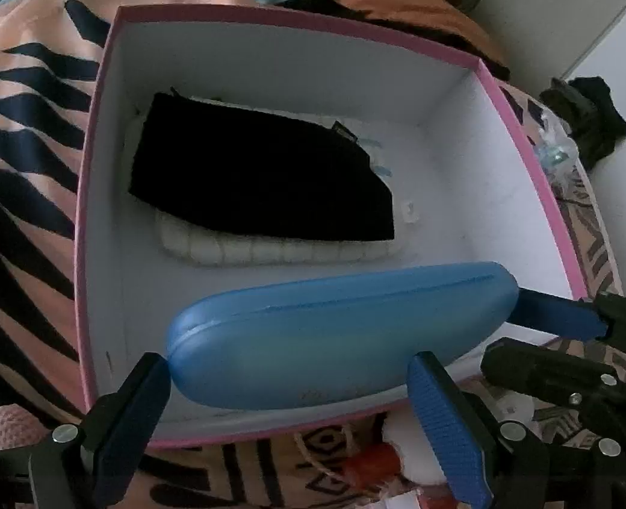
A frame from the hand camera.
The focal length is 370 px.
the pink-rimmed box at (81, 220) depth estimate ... 4.6 inches.
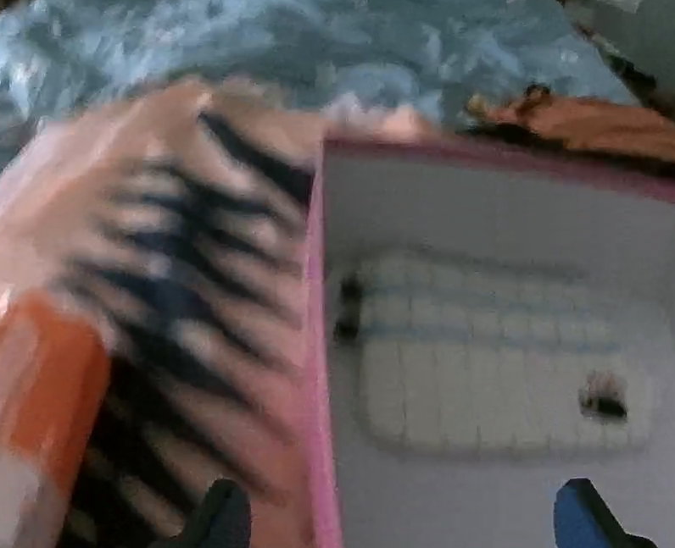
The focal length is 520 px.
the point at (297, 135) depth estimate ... 17.8 inches.
